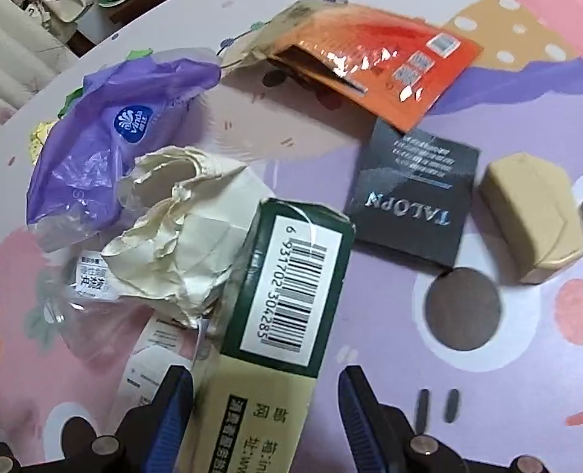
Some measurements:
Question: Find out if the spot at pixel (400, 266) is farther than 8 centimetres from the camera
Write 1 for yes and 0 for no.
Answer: 1

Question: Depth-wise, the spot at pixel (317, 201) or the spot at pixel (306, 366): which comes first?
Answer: Closer: the spot at pixel (306, 366)

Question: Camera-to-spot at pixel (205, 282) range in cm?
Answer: Its depth is about 15.1 centimetres.

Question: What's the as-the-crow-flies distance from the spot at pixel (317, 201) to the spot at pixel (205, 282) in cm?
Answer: I'd say 8.4 centimetres.

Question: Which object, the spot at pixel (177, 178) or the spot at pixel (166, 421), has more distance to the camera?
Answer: The spot at pixel (177, 178), it's more distant.

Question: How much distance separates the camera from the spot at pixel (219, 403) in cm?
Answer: 9.7 centimetres or so.

